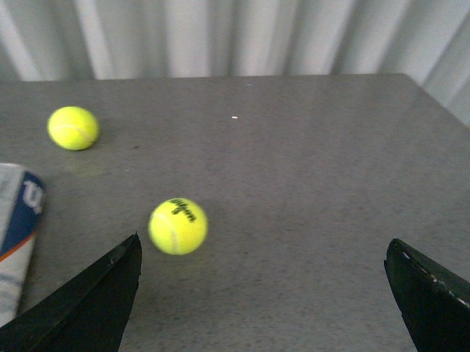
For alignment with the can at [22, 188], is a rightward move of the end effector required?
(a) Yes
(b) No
(b) No
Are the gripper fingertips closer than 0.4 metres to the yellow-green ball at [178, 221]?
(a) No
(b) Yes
(b) Yes
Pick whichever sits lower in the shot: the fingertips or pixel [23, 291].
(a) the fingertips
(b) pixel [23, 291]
(b) pixel [23, 291]
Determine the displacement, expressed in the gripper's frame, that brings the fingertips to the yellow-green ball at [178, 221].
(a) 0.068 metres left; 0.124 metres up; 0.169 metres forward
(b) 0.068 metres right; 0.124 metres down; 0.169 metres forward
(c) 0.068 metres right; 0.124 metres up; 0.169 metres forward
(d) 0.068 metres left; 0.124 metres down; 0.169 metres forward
(d) 0.068 metres left; 0.124 metres down; 0.169 metres forward
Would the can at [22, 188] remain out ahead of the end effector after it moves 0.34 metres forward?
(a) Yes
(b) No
(b) No
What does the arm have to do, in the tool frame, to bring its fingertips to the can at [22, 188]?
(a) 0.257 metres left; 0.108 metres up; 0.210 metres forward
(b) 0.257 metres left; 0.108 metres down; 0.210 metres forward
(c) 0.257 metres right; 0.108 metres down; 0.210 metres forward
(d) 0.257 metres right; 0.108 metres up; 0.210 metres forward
(b) 0.257 metres left; 0.108 metres down; 0.210 metres forward
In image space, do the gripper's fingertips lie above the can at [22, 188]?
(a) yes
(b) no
(b) no
